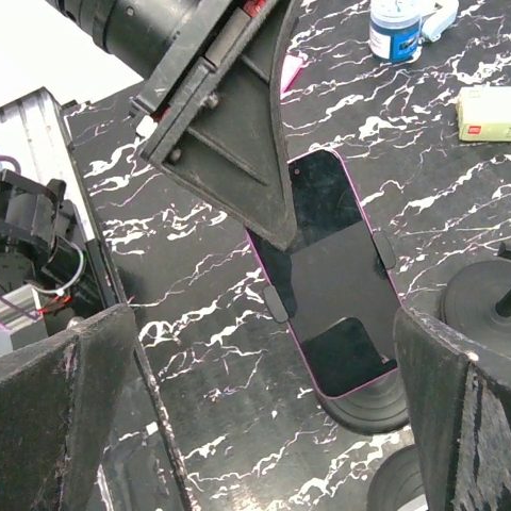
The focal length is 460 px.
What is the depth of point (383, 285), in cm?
28.5
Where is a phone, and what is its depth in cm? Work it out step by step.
Location: (330, 295)
Opposite edges: (269, 307), (387, 240)
Apparent span = √((387 - 269)² + (307 - 240)²) = 136 px
True span ≈ 8.2 cm
Depth = focal length · true span / apparent span = 460 · 8.2 / 136 = 27.7 cm
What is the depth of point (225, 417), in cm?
44.5
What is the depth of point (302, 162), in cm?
27.5
